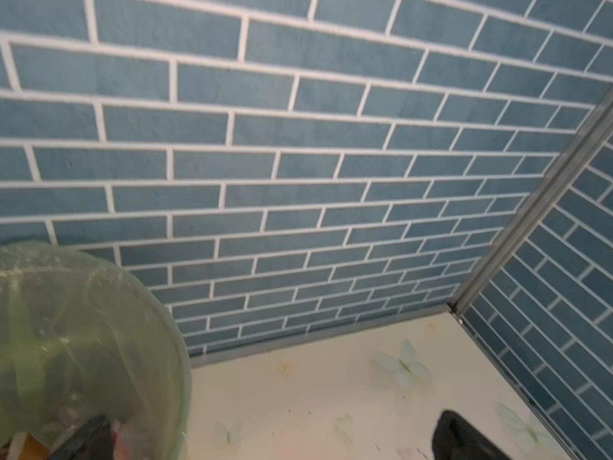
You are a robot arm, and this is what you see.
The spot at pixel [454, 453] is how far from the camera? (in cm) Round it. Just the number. 8
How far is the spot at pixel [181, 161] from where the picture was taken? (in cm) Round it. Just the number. 35
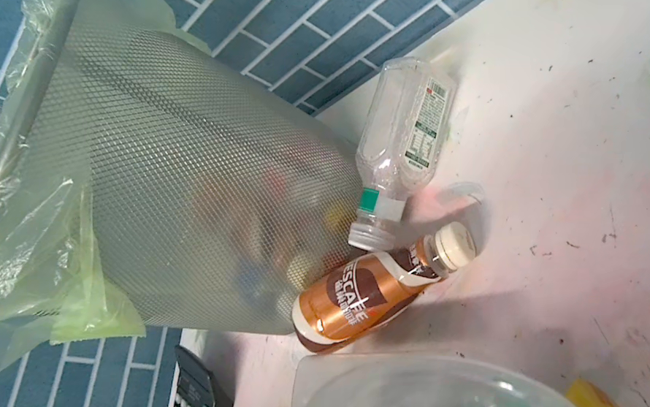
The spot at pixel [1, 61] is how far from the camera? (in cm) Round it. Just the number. 69
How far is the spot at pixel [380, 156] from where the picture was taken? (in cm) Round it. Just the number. 43
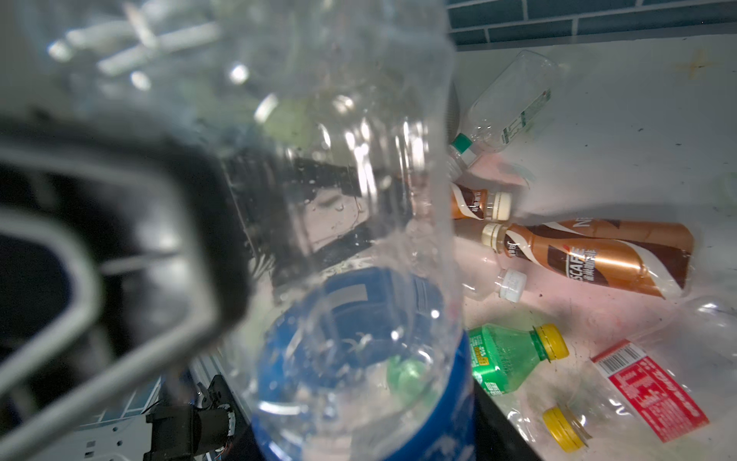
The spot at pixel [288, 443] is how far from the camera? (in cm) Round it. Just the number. 7
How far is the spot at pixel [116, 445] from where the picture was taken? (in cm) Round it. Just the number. 35
